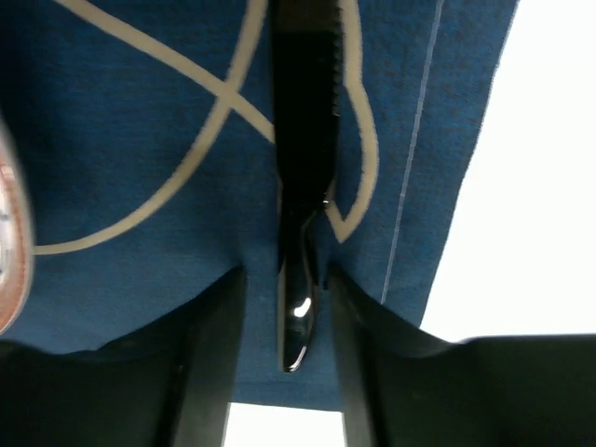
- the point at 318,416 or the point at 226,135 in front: the point at 226,135
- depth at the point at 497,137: 0.113 m
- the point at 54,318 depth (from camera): 0.180 m
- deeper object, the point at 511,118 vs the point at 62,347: the point at 62,347
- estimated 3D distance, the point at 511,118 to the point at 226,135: 0.087 m
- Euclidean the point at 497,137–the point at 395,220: 0.042 m
